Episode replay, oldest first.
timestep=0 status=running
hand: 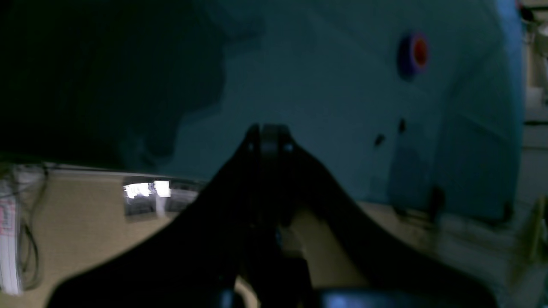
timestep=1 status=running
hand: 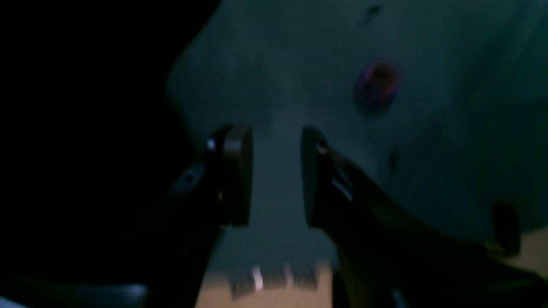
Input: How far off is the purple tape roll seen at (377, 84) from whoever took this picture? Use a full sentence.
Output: From where the picture was taken, the purple tape roll seen at (377, 84) is about 0.298 meters away.
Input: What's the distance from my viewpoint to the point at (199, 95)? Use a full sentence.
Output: The depth of the point at (199, 95) is 0.276 meters.
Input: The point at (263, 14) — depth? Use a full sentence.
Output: Relative to the camera, the point at (263, 14) sits at a depth of 0.305 meters.
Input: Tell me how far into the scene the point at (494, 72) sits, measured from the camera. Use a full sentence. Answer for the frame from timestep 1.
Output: The depth of the point at (494, 72) is 0.332 meters.
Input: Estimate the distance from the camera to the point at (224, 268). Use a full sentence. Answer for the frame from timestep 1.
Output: From the lens, the point at (224, 268) is about 0.245 meters away.
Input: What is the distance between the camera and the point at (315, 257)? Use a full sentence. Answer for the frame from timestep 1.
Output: The estimated depth of the point at (315, 257) from the camera is 0.260 meters.
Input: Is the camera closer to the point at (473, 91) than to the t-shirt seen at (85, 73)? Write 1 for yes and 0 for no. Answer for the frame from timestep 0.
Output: 0
